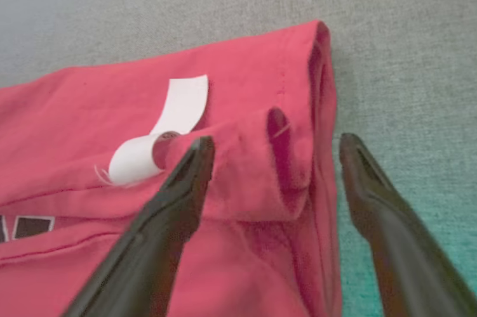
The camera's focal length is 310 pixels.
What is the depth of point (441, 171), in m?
0.110
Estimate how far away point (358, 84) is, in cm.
13.4
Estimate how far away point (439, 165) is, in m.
0.111
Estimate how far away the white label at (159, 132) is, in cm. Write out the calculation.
Actual size: about 5.9 cm
Edge pixels: (120, 185), (203, 75)
Apparent size = sqrt((203 - 120)^2 + (185 - 75)^2) = 138 px
Depth = focal length * actual size / apparent size = 310 * 5.9 / 138 = 13.3 cm
